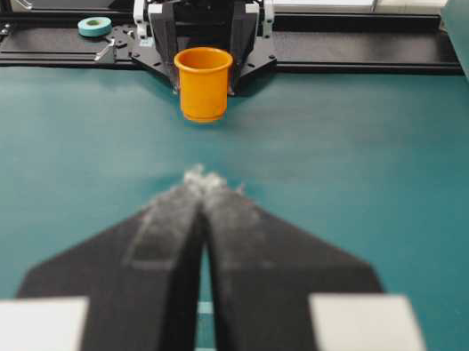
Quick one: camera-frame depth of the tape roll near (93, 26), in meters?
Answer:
about 0.860 meters
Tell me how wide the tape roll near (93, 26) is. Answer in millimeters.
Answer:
about 50 millimeters
